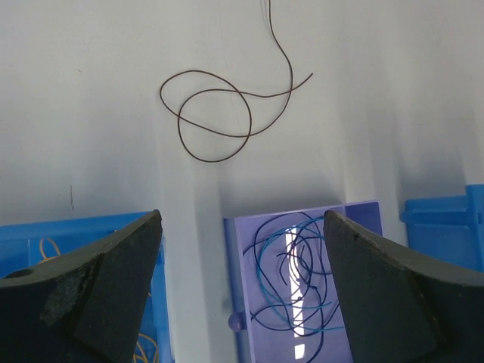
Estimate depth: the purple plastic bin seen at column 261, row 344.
Approximately 347 millimetres

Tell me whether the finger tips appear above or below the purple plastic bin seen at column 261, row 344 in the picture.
Above

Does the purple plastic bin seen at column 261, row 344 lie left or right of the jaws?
Right

